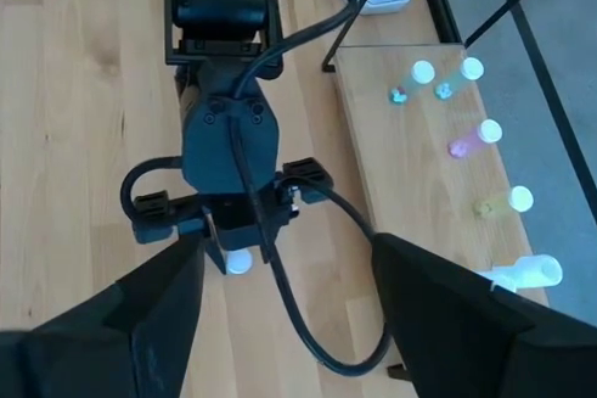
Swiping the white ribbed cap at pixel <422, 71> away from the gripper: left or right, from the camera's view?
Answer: Right
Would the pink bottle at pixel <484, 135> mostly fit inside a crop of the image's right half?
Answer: Yes
